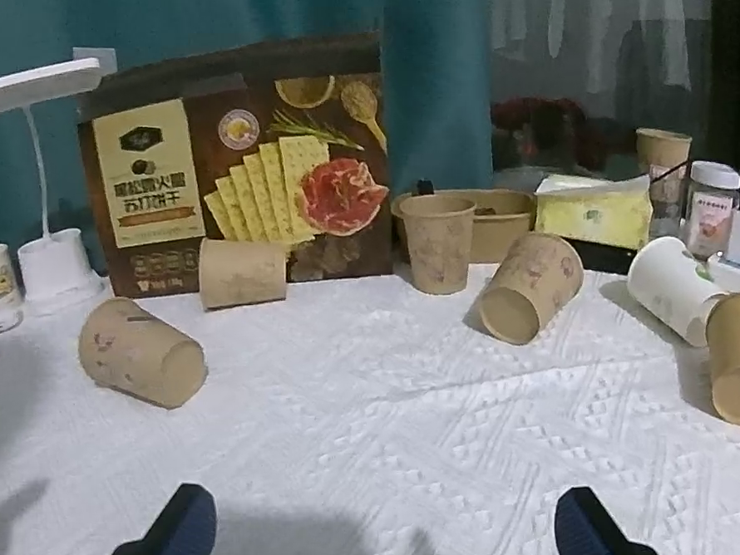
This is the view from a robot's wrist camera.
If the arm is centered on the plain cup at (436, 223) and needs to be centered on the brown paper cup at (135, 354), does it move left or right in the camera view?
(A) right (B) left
B
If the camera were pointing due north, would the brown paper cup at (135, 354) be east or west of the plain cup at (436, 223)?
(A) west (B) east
A
